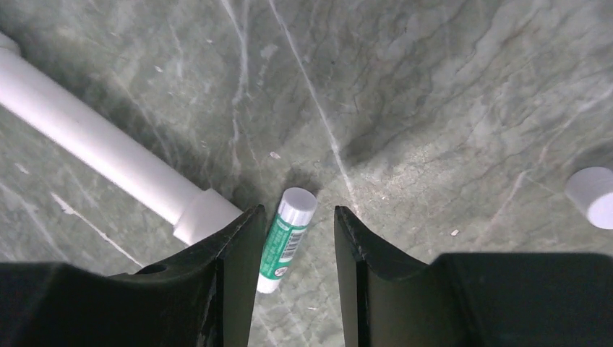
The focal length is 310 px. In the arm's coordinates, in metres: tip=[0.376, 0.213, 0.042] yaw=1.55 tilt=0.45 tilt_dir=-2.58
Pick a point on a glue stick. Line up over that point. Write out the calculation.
Glue stick: pixel (298, 202)
Where the gripper would land: (316, 179)
Error right in the picture ≈ -0.006 m
Error up in the picture ≈ -0.008 m
Picture right, in the arm's axes = (cos(yaw), sin(yaw)) = (cos(1.55), sin(1.55)) = (0.021, 1.000)
Picture up, in the arm's axes = (-sin(yaw), cos(yaw)) = (-1.000, 0.021)
Move = error right × picture right + error up × picture up = -0.006 × (0.021, 1.000) + (-0.008) × (-1.000, 0.021) = (0.008, -0.006) m
Goal = tip + move = (0.376, 0.213) + (0.008, -0.006) = (0.384, 0.207) m
Distance to move = √(0.008² + (-0.006)²) = 0.010 m
Lined up already (within 0.02 m)? 0.010 < 0.02, so yes
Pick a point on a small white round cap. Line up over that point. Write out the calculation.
Small white round cap: pixel (590, 182)
Where the gripper would land: (316, 179)
Error right in the picture ≈ 0.126 m
Error up in the picture ≈ 0.018 m
Picture right, in the arm's axes = (cos(yaw), sin(yaw)) = (cos(1.55), sin(1.55)) = (0.021, 1.000)
Picture up, in the arm's axes = (-sin(yaw), cos(yaw)) = (-1.000, 0.021)
Move = error right × picture right + error up × picture up = 0.126 × (0.021, 1.000) + 0.018 × (-1.000, 0.021) = (-0.015, 0.126) m
Goal = tip + move = (0.376, 0.213) + (-0.015, 0.126) = (0.361, 0.339) m
Distance to move = √((-0.015)² + 0.126²) = 0.127 m
Lined up already (within 0.02 m)? 0.127 ≥ 0.02, so no
